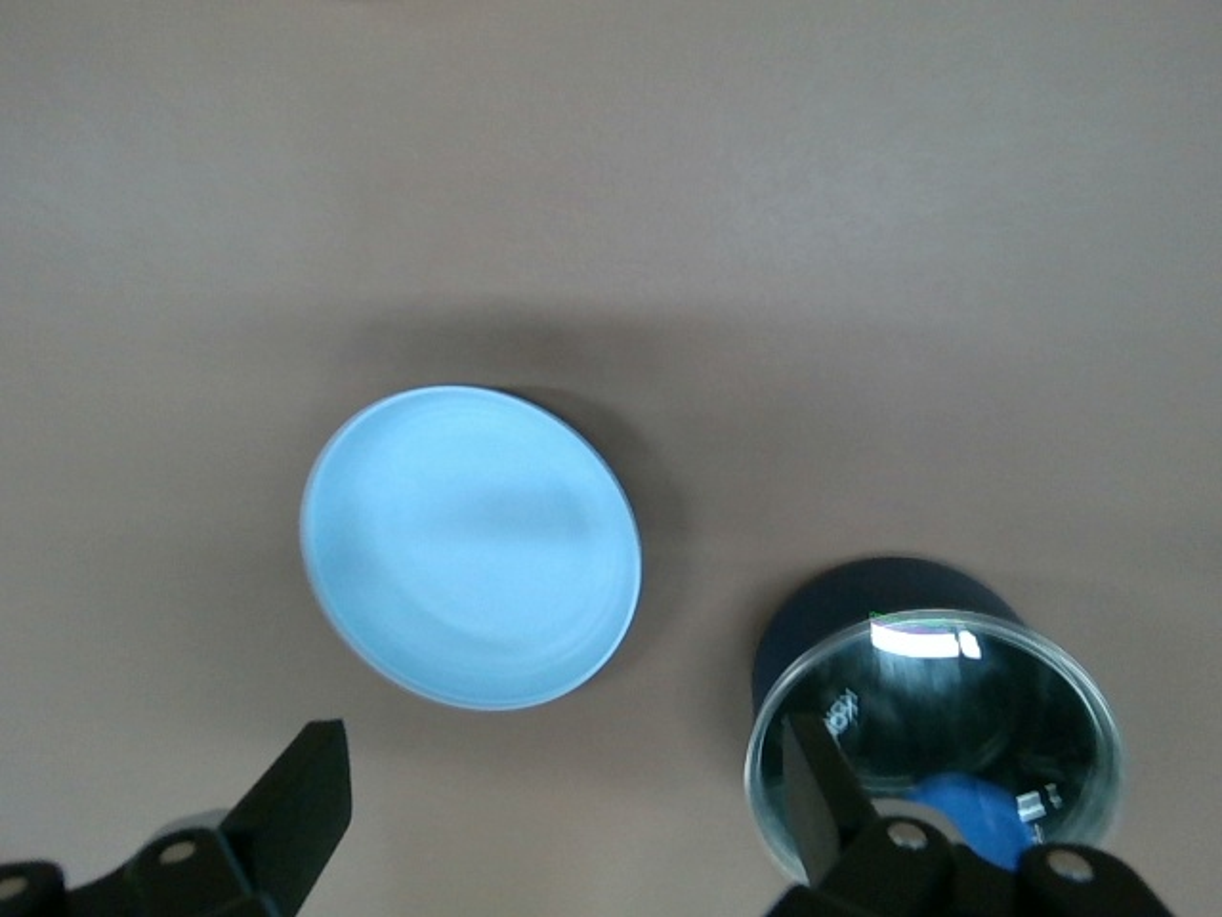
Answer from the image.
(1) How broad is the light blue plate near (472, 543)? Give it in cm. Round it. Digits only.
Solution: 20
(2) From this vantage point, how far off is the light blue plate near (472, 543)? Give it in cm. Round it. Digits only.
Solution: 44
